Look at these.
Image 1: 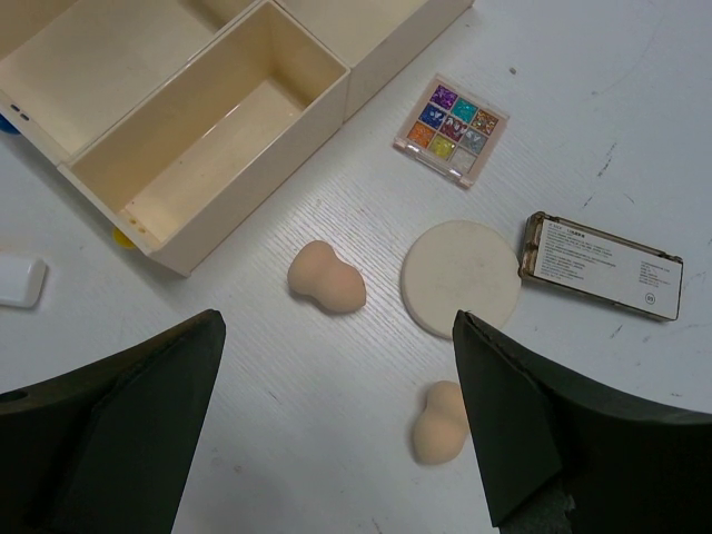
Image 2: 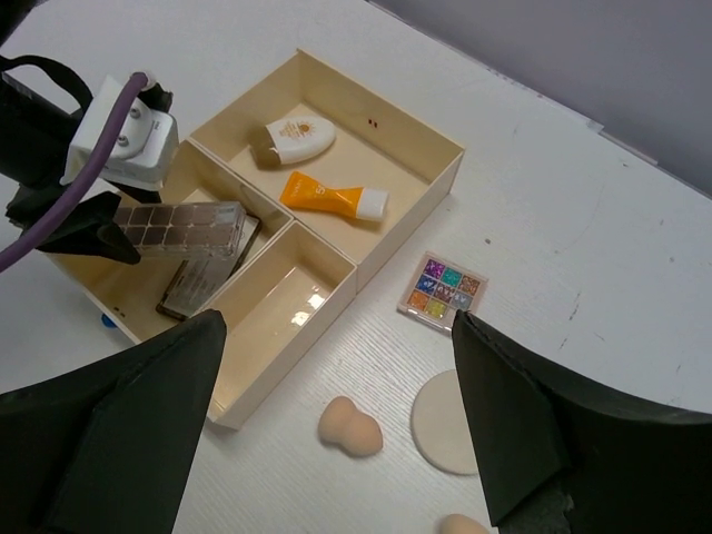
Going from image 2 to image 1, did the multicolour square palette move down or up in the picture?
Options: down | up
up

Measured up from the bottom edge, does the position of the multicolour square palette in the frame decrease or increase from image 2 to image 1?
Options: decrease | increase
increase

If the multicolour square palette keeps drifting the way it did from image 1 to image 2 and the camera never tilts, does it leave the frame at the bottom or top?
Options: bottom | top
bottom

